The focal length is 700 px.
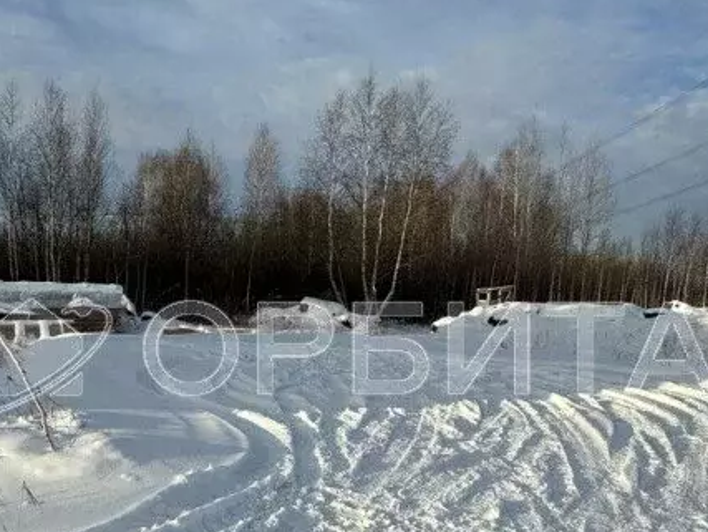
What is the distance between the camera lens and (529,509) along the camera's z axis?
4.48 metres

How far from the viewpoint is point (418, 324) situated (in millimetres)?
26174

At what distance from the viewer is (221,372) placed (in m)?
9.49

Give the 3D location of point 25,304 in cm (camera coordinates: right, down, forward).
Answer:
(-746, 93, 1577)

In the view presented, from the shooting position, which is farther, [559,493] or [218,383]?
[218,383]

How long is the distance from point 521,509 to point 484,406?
3.33 metres

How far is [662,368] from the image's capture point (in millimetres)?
12066

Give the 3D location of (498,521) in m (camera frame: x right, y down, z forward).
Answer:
(0.89, 1.60, 4.23)

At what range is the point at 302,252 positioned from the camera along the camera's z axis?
32781 mm

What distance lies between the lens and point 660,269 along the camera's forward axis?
126ft

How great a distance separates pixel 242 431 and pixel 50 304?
13.7 metres

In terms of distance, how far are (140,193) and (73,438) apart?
2984 centimetres

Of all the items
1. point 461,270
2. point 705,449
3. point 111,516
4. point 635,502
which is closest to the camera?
point 111,516

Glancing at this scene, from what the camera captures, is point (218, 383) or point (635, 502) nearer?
point (635, 502)

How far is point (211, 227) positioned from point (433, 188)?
10976 mm

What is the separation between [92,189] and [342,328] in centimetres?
1623

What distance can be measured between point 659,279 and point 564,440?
112 feet

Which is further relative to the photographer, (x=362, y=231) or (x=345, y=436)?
(x=362, y=231)

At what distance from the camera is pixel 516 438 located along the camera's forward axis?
6396mm

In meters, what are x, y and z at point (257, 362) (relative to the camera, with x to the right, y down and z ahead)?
(-1.46, 1.50, 10.48)

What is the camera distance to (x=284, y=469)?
5216 mm

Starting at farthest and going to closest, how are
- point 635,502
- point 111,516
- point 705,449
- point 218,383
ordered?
1. point 218,383
2. point 705,449
3. point 635,502
4. point 111,516

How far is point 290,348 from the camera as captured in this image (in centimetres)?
1181
